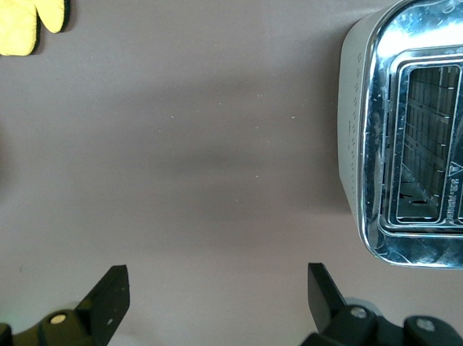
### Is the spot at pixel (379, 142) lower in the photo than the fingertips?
No.

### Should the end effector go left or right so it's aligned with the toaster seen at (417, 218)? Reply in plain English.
Hmm, right.

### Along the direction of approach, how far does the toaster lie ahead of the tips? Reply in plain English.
Close to 4.6 in.

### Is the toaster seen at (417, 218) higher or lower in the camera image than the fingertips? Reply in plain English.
The toaster seen at (417, 218) is higher in the camera image.

